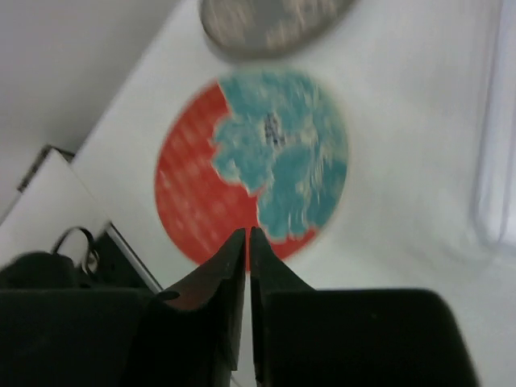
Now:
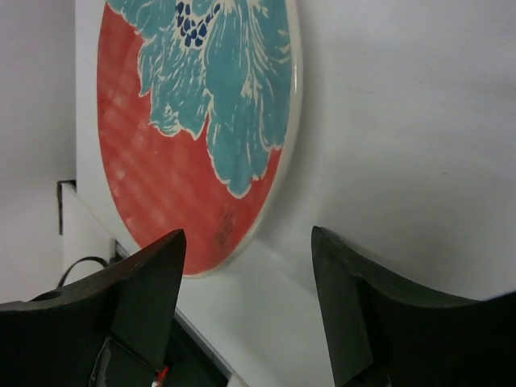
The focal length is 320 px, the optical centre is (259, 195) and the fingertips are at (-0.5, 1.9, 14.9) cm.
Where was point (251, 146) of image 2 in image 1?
[291, 218]
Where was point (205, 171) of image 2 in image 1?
[248, 215]
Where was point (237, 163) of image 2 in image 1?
[277, 221]
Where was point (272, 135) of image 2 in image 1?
[312, 221]
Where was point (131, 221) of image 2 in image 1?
[166, 219]
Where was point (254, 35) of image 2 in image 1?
[317, 169]
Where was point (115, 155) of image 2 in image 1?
[168, 170]
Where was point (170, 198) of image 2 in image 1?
[208, 217]
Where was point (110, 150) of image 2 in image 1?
[164, 164]
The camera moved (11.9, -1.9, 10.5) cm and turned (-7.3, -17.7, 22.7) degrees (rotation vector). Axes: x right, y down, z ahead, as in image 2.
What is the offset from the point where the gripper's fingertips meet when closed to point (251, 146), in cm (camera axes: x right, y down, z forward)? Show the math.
In image 1: (291, 218)
Lens distortion: small
Without the rotation = (291, 218) rotated by (7.3, 17.7, -22.7) degrees = (394, 142)
Disparity in x = 394 - 251 = 143 px
Pixels from centre = 394 - 259 = 135 px
Depth = (focal length · move right - pixels from centre · move ahead) / disparity = (320 · 11.9 - 135 · 10.5) / 143 = (3808 - 1417.5) / 143 = 2390.5 / 143 = 16.7 cm
Right of the camera = (x - centre x) · depth / focal length = (251 - 259) · 16.7 / 320 = -0.4 cm
Down from the camera = (y - centre y) · depth / focal length = (146 - 195) · 16.7 / 320 = -2.6 cm
Offset = (right, down, depth) - fingertips = (-0.4, -2.6, 16.7) - (-0.5, 1.9, 14.9) = (0.1, -4.5, 1.8) cm
Would the fingertips close on that exact spot? no
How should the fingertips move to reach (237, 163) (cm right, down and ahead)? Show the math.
In image 1: (277, 221)
Lens distortion: small
Without the rotation = (277, 221) rotated by (7.3, 17.7, -22.7) degrees = (380, 151)
Disparity in x = 380 - 237 = 143 px
Pixels from centre = 380 - 259 = 121 px
Depth = (focal length · move right - pixels from centre · move ahead) / disparity = (320 · 11.9 - 121 · 10.5) / 143 = (3808 - 1270.5) / 143 = 2537.5 / 143 = 17.7 cm
Right of the camera = (x - centre x) · depth / focal length = (237 - 259) · 17.7 / 320 = -1.2 cm
Down from the camera = (y - centre y) · depth / focal length = (163 - 195) · 17.7 / 320 = -1.8 cm
Offset = (right, down, depth) - fingertips = (-1.2, -1.8, 17.7) - (-0.5, 1.9, 14.9) = (-0.7, -3.7, 2.8) cm
Would the fingertips close on that exact spot? no
